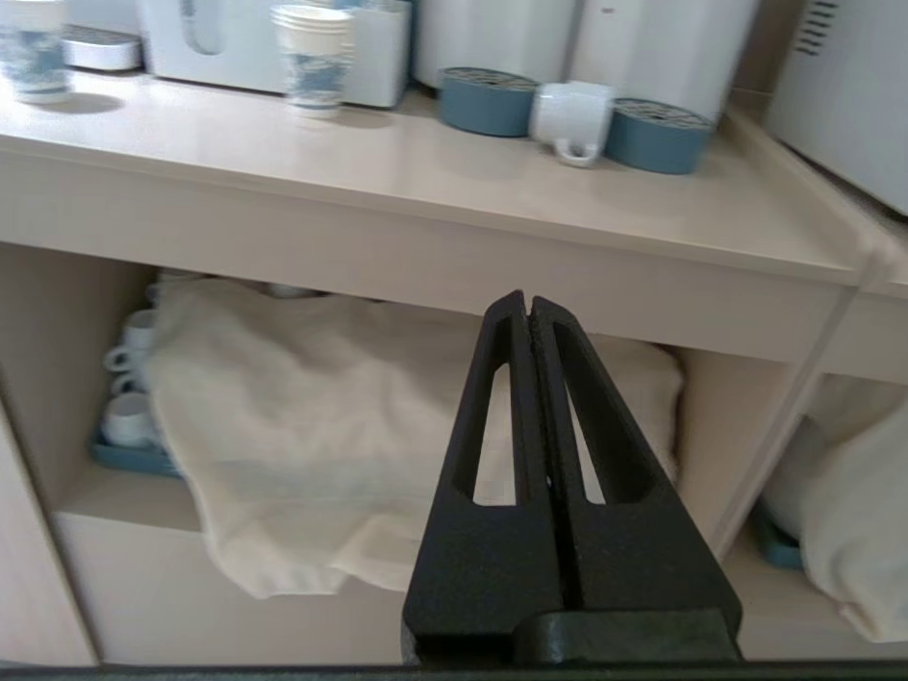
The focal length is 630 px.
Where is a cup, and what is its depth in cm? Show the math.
Position in the image: (574, 118)
Opposite edges: (562, 162), (577, 81)
Size in pixels = √((577 - 562)² + (162 - 81)²) = 82 px
Physical size ≈ 8.4 cm
Distance = focal length × physical size / size in pixels = 630 × 8.4 / 82 = 64.5 cm
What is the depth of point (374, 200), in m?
0.522
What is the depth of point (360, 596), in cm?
83.3
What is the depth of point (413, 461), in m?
0.800
